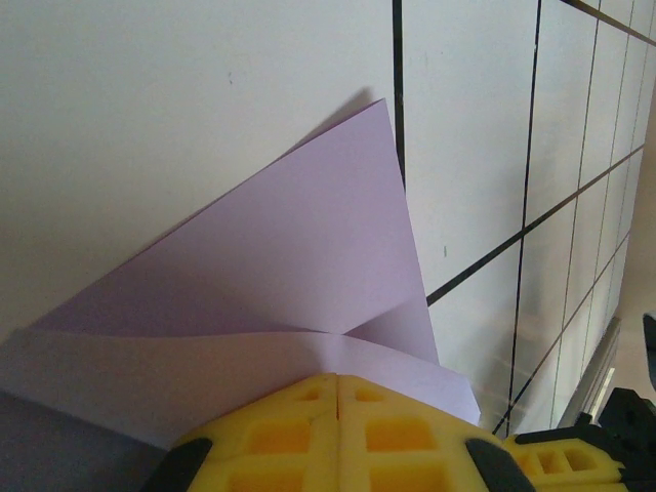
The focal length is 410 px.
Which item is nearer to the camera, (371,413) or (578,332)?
(371,413)

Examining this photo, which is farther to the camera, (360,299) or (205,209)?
(360,299)

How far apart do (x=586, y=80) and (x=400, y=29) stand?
191mm

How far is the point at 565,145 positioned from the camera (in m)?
0.216

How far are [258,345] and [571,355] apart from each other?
0.338 m

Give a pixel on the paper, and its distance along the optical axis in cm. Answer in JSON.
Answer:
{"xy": [277, 265], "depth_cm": 7.8}

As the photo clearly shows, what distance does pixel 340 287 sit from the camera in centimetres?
9.2

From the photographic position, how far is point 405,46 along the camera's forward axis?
0.099 meters

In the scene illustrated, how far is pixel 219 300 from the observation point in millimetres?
71

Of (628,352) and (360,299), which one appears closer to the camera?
(360,299)

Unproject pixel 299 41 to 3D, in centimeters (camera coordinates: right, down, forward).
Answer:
(-0.5, -3.8, 7.5)

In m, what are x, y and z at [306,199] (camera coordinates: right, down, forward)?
(-0.004, -0.010, 0.081)

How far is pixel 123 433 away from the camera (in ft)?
0.203

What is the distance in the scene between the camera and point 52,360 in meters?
0.053

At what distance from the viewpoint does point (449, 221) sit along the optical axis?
0.130 metres

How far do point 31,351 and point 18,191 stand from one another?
0.020 meters

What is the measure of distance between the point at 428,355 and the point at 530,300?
4.50 inches

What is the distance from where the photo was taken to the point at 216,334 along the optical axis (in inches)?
2.81
